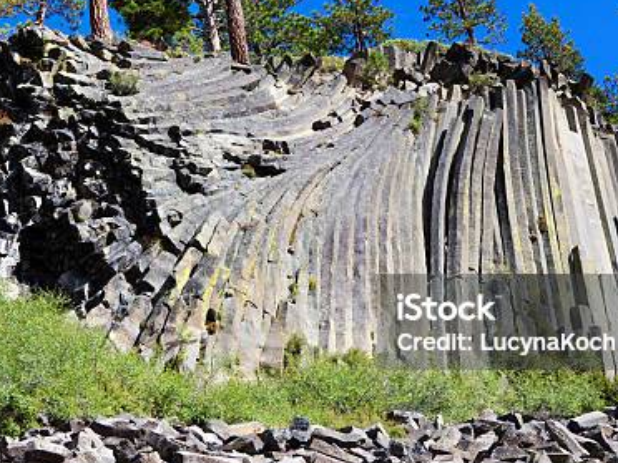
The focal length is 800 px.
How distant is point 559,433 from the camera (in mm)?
8223

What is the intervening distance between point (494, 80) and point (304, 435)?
17.1m

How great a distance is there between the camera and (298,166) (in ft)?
52.0

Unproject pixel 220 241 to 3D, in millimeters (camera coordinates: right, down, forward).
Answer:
(-1424, 158, 12817)

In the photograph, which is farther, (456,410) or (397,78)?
(397,78)

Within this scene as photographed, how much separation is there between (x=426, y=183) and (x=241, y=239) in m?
5.35

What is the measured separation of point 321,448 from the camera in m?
7.00

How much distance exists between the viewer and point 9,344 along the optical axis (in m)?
8.29

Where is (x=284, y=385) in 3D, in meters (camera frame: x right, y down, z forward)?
(-0.33, 2.07, 10.84)

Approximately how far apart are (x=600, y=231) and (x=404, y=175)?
417cm

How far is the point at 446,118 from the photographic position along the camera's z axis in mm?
19348

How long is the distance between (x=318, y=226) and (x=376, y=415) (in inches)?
205

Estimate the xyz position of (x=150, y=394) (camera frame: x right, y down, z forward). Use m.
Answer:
(-1.76, 1.80, 8.91)

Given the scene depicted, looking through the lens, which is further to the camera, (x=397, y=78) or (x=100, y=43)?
(x=397, y=78)

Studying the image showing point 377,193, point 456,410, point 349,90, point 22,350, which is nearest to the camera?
point 22,350

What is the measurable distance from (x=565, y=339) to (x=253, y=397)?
6.30 metres

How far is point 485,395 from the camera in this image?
37.0 ft

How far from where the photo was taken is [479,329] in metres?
13.7

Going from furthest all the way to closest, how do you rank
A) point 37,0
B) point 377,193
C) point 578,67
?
point 578,67 > point 37,0 > point 377,193

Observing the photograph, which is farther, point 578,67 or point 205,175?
point 578,67

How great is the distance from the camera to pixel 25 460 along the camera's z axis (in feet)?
20.4

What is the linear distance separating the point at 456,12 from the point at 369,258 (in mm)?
26477

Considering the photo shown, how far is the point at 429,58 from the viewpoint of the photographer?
24385mm
